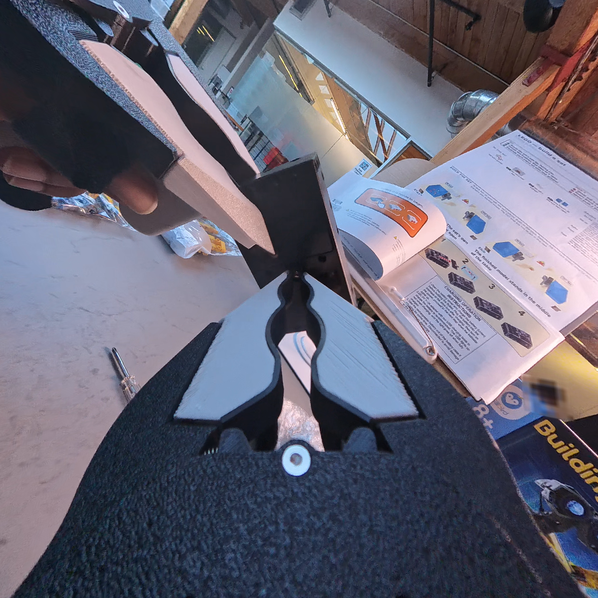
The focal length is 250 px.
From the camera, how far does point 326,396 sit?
0.069 meters

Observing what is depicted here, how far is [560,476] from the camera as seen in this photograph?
0.299 meters

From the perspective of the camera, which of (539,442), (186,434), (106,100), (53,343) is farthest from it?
(539,442)

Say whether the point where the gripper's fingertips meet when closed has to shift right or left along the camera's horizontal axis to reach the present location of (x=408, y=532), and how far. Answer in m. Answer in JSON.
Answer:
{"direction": "right", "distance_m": 0.019}

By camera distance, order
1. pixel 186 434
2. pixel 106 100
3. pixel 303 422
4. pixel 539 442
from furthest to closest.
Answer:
pixel 539 442, pixel 303 422, pixel 106 100, pixel 186 434

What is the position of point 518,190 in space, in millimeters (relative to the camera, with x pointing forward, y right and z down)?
(396, 346, -171)

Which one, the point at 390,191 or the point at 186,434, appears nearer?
the point at 186,434

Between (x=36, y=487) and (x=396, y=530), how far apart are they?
0.571 feet

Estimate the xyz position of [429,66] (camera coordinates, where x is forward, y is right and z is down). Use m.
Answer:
(3.303, 1.712, -3.061)

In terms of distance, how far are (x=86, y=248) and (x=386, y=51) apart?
546.7 centimetres

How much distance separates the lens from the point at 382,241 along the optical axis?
30.2 cm

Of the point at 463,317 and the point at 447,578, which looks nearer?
the point at 447,578

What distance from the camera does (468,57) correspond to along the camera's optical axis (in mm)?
3302

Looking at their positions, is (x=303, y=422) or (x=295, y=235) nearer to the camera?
(x=295, y=235)

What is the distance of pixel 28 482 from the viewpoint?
0.122 meters

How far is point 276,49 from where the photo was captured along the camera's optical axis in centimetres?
489.2

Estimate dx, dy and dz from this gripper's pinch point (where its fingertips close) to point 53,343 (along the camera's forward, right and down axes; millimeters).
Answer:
(16, -165, 44)

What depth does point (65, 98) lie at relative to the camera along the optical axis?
79 mm

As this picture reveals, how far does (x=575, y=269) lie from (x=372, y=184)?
29.5 cm

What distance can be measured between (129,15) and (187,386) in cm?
14.8

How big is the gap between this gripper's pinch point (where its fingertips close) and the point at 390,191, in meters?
0.266

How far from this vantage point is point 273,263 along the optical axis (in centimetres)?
14.9

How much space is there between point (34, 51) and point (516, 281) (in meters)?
0.453

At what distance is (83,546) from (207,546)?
0.068ft

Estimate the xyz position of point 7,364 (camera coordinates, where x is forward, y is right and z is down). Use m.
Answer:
(0.145, -0.168, 0.038)

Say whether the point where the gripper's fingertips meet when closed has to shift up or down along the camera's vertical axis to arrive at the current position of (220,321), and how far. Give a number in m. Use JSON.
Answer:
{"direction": "down", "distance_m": 0.023}

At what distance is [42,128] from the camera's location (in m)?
0.092
